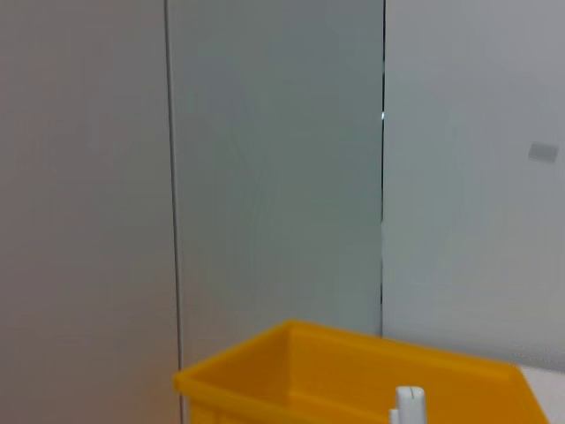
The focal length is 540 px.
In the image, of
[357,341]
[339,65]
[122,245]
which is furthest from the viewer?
[339,65]

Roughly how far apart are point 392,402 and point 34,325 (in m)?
0.26

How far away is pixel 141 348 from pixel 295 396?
5.76 inches

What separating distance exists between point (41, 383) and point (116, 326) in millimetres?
60

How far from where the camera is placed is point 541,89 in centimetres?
64.3

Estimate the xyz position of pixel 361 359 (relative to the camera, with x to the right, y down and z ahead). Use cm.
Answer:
(6.6, 11.4, 42.4)

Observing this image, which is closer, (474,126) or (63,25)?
(63,25)

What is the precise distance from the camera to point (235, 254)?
1.540 feet

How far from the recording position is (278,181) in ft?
1.72

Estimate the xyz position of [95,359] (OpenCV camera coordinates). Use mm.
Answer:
(-116, 93, 349)

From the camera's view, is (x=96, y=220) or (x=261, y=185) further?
(x=261, y=185)

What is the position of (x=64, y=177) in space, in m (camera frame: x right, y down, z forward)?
(-0.127, -0.022, 0.325)

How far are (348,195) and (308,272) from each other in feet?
0.42

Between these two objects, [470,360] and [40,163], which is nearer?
[40,163]

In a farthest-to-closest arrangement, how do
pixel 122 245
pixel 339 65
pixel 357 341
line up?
pixel 339 65 → pixel 357 341 → pixel 122 245

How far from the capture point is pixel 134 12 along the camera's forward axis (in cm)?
36.9

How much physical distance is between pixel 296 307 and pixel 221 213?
0.16 m

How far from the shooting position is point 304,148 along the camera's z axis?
56.3 centimetres

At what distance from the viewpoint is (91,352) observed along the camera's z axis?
13.63 inches

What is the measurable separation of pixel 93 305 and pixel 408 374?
0.753ft

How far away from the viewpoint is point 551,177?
0.65m

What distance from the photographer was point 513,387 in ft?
1.18

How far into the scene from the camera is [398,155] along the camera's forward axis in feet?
2.43
